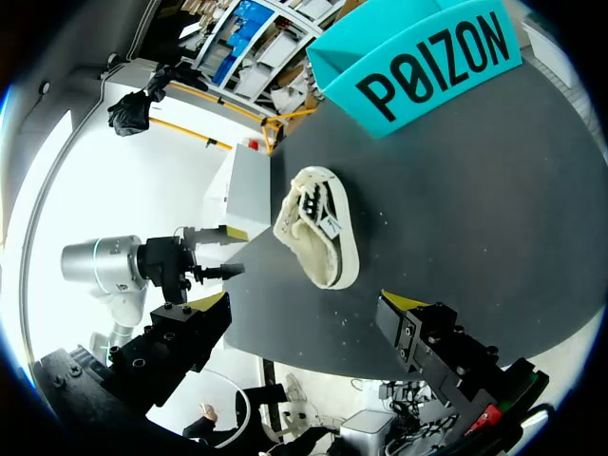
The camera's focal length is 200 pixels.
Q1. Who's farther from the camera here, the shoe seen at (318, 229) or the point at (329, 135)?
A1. The point at (329, 135)

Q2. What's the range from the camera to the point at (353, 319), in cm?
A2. 30 cm

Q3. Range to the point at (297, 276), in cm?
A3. 43 cm

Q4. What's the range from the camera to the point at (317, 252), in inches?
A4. 13 in

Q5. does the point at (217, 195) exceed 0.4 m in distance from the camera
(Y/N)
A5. Y

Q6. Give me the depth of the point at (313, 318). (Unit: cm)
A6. 37 cm

